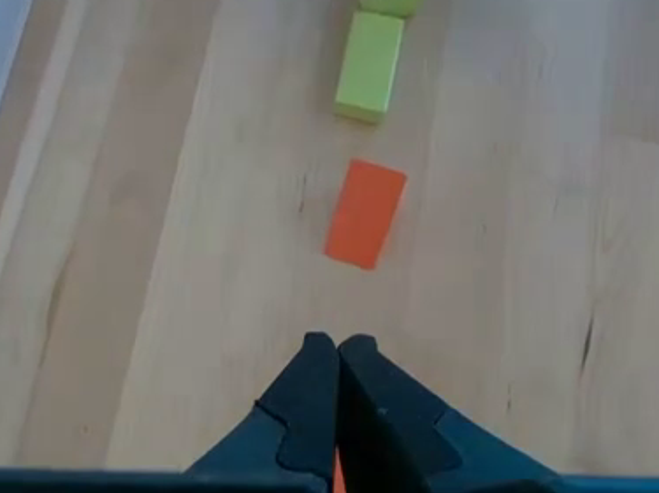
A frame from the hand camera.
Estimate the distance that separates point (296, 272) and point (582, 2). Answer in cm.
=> approximately 25cm
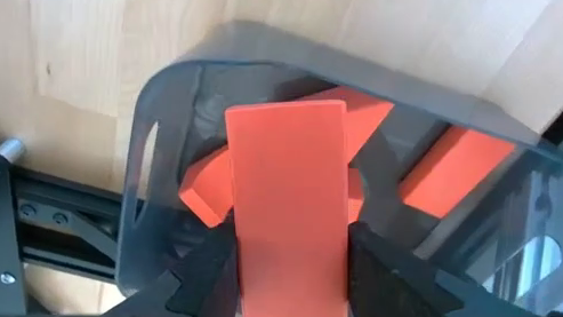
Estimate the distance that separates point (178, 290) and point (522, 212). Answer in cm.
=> approximately 21cm
